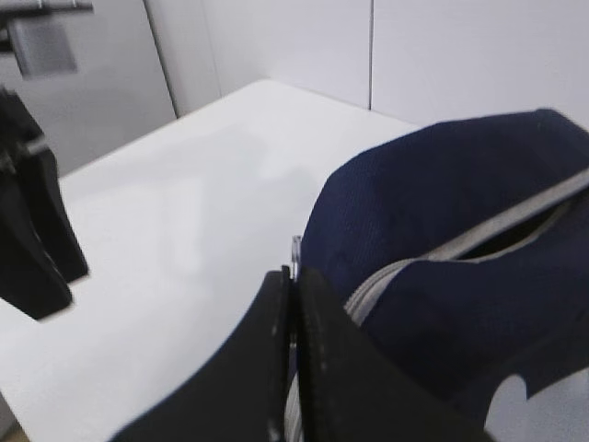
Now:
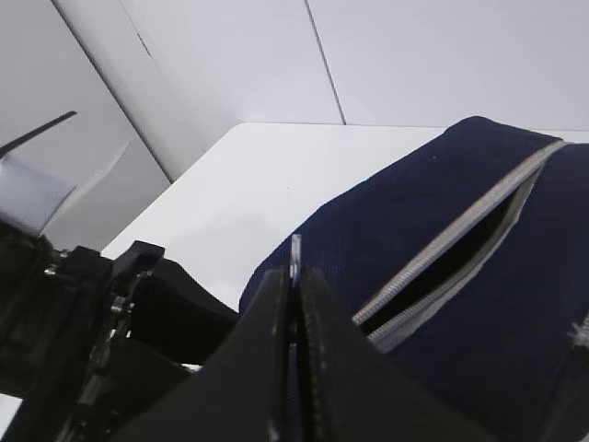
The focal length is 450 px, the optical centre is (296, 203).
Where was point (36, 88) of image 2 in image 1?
out of view
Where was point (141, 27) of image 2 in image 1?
out of view
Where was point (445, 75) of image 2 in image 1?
[484, 88]
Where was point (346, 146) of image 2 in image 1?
[365, 130]
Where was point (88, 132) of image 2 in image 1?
[111, 43]
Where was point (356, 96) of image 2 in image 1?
[390, 84]
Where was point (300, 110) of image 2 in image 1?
[329, 83]
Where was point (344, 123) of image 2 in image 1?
[369, 108]
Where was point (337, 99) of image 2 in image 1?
[369, 82]
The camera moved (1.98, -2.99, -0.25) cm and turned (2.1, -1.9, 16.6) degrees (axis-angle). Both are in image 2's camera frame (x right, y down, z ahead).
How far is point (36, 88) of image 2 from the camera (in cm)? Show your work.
Same point in image 1: out of view, so can't triangulate
Depth by eye ≈ 98.1 cm
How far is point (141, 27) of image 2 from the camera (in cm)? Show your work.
Same point in image 1: out of view, so can't triangulate
Depth by eye ≈ 89.9 cm
